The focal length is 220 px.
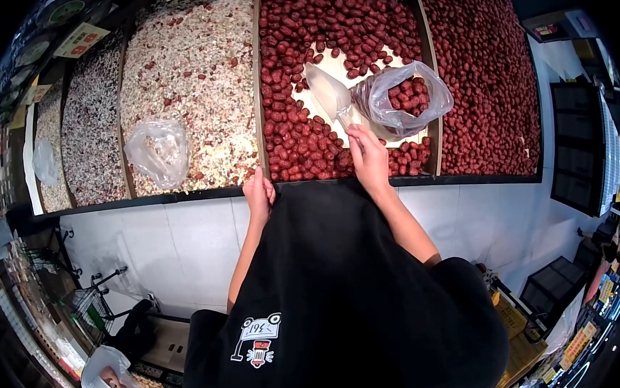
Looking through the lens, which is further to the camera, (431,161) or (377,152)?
(431,161)

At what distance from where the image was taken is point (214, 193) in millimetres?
608

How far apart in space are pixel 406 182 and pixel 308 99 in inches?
14.36

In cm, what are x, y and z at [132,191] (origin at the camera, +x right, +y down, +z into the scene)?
(-58.9, -1.9, 56.3)

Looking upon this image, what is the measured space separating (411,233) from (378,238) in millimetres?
130

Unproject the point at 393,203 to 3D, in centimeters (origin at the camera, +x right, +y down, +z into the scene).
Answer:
(17.6, 1.8, 44.5)

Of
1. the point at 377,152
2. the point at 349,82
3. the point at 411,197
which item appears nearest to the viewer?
the point at 377,152

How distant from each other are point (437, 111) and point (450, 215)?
146.3 centimetres

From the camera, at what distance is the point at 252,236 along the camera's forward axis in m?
0.51

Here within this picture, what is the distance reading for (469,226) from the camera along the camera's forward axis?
1594mm

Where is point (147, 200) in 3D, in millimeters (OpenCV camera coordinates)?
(-551, 14, 607)

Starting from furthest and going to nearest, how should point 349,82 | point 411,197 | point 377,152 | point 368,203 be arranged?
1. point 411,197
2. point 349,82
3. point 368,203
4. point 377,152

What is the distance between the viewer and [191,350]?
0.24 metres

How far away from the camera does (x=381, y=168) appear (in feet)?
1.41

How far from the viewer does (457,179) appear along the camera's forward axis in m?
0.61

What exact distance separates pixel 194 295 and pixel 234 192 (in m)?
1.52

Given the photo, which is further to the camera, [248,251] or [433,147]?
[433,147]

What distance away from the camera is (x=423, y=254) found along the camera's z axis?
1.362ft

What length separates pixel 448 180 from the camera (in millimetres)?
608

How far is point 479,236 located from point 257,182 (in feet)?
6.76

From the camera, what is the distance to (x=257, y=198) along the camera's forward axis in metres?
0.52

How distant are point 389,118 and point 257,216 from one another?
373mm

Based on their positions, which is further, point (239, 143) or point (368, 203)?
point (239, 143)
